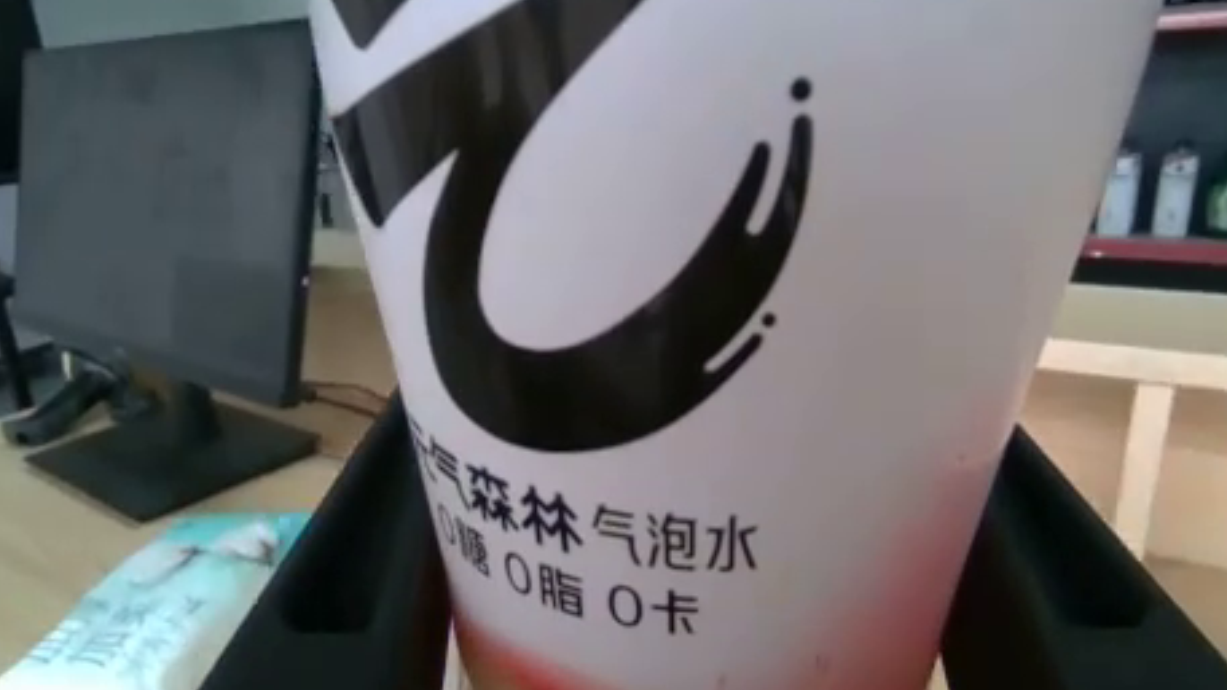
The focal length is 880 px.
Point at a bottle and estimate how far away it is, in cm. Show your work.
Position in the image: (1180, 167)
Opposite edges: (1168, 238), (1184, 140)
Size in the image = √((1184 − 1168)² + (238 − 140)²) = 99 px
Actual size ≈ 19.4 cm
Depth = focal length × actual size ÷ size in the image = 880 × 19.4 ÷ 99 = 172.4 cm
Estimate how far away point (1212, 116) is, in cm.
177.0
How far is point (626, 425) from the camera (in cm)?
6.7
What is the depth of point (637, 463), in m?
0.07
